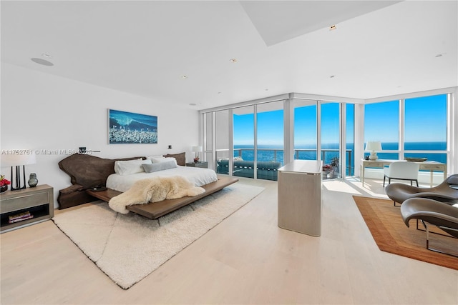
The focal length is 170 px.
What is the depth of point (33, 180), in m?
2.820
